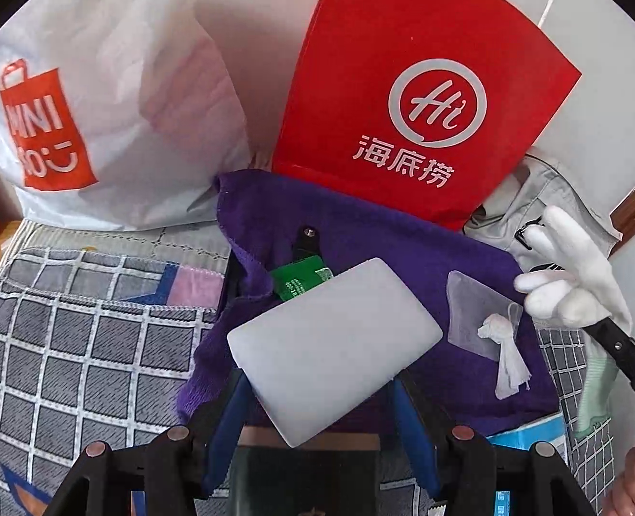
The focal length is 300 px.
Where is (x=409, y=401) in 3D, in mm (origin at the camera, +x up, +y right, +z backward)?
(-47, 31, -86)

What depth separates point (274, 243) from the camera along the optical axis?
256 millimetres

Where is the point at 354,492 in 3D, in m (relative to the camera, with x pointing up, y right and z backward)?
(-0.116, 0.019, -0.112)

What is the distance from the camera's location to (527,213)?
30.5 cm

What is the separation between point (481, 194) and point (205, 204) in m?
0.272

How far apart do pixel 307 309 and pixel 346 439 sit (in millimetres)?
75

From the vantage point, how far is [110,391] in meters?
0.151

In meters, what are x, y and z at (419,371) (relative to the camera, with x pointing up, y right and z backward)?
(-0.095, 0.089, -0.231)

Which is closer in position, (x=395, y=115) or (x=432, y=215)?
(x=395, y=115)

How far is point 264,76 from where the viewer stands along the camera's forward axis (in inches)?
10.28

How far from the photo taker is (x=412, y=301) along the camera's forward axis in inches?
4.88

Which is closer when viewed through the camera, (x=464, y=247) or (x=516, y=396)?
(x=516, y=396)

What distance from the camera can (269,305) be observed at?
0.216 metres

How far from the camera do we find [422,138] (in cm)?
23.1

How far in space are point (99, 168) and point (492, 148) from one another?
31.4 centimetres

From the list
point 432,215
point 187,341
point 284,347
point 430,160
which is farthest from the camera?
point 432,215

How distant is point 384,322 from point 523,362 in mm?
251

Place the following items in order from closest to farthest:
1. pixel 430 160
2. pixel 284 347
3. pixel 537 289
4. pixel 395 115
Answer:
pixel 284 347
pixel 537 289
pixel 395 115
pixel 430 160

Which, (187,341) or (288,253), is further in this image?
(288,253)

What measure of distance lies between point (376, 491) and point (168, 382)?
14.8 cm

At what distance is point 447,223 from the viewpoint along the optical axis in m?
0.315

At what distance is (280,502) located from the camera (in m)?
0.101

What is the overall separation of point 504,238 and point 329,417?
34.2 cm
